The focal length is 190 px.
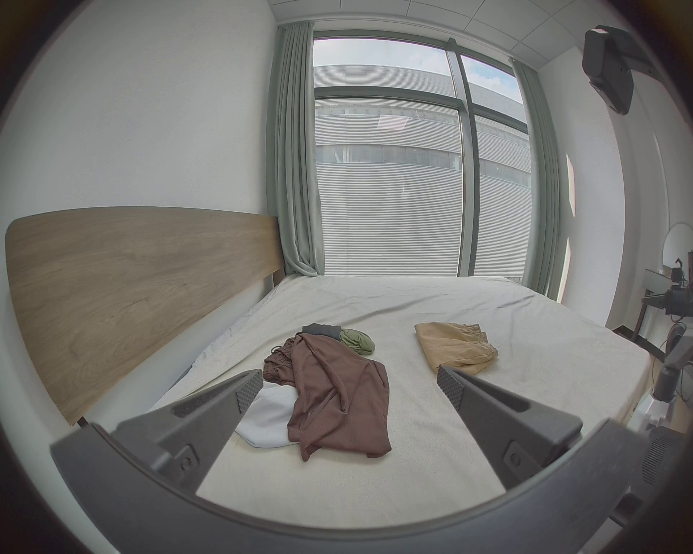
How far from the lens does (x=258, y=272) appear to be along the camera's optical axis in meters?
1.02

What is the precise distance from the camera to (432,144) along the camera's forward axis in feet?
4.46

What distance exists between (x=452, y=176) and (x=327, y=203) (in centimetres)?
115.0

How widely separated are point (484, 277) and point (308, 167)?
172.5cm

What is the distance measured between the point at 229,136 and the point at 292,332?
1.03 m

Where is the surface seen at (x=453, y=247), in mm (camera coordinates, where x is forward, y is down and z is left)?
(1578, -273, -993)

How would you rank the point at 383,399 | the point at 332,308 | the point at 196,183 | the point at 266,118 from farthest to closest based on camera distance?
the point at 266,118
the point at 332,308
the point at 196,183
the point at 383,399

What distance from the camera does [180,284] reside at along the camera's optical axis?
1.559 feet

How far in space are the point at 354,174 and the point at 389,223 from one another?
518 millimetres

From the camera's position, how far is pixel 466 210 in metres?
1.45

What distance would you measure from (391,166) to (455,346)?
57.94 inches

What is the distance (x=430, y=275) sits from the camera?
163.3cm

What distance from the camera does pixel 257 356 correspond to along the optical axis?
1.727 ft

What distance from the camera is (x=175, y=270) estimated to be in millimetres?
457

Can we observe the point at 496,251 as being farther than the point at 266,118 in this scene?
Yes

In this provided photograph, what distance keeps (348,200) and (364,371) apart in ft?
4.47

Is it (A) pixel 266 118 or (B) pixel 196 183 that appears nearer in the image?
(B) pixel 196 183

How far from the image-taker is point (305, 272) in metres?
1.42

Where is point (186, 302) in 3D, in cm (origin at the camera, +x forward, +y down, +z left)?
(49.0, 8.5, 52.2)

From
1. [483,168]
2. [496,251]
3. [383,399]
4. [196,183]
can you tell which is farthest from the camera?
[496,251]

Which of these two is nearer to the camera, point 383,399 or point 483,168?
point 383,399

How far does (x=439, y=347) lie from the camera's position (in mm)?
518

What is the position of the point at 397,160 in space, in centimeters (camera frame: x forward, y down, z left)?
(140.8, -99.0, -43.6)
